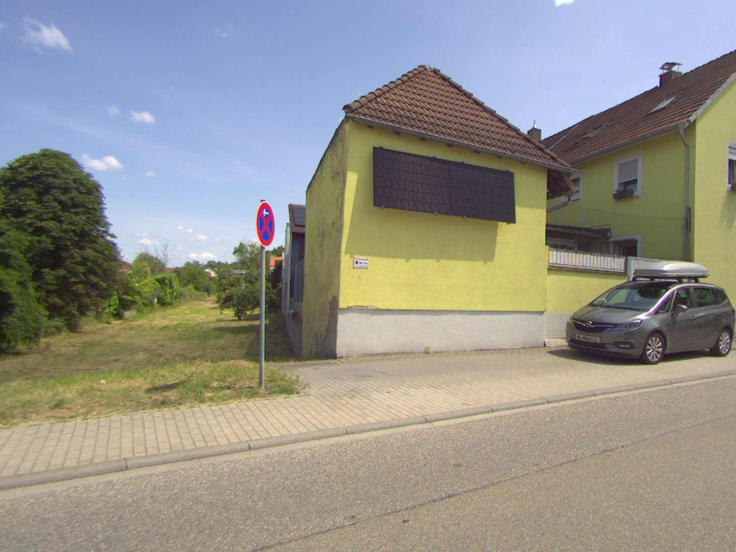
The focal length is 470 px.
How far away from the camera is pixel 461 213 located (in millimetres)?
9753

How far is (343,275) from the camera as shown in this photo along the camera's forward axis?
901 centimetres

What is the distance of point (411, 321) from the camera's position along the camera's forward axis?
378 inches

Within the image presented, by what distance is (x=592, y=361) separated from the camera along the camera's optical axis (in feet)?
28.7

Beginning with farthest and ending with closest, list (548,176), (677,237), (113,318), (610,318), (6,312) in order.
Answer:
(113,318), (6,312), (677,237), (548,176), (610,318)

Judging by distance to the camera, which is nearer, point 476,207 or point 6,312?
point 476,207

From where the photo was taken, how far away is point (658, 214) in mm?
14367

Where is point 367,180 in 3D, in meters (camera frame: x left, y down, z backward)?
(0.00, -1.78, -9.18)

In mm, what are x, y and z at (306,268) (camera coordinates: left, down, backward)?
(1897, -239, -14872)

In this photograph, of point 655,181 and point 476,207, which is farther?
point 655,181

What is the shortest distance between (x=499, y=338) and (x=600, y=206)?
9.15m

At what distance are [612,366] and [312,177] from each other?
9.40 metres

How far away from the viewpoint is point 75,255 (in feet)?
106

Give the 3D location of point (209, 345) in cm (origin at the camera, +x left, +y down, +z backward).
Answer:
(805, 340, -2454)

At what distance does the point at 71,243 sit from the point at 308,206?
1006 inches

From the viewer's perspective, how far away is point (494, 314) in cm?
1043

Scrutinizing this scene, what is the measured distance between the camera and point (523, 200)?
10757 mm

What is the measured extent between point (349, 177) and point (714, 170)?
39.5 feet

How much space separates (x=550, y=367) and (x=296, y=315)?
45.1 ft

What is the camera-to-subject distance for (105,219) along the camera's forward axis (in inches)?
1394

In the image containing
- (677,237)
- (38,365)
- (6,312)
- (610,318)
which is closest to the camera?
(610,318)

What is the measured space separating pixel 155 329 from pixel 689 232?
32831 millimetres
